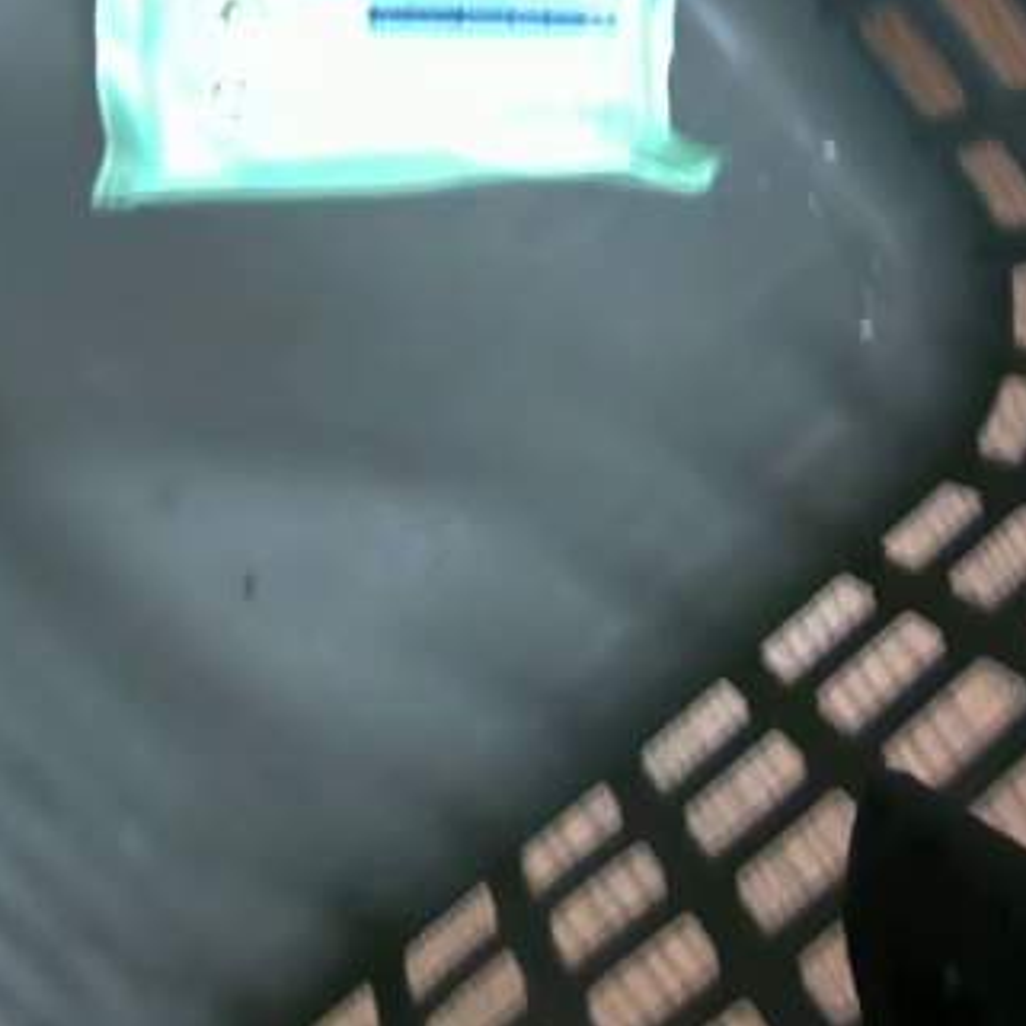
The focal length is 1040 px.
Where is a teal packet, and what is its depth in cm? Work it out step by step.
Location: (378, 39)
Edges: (97, 46), (672, 46)
Size in the image = 672 − 97 = 575 px
True size ≈ 12.0 cm
Depth = focal length × true size ÷ size in the image = 1040 × 12.0 ÷ 575 = 21.7 cm
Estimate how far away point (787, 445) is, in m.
0.247
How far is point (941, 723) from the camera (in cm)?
18.7
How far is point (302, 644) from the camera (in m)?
0.249
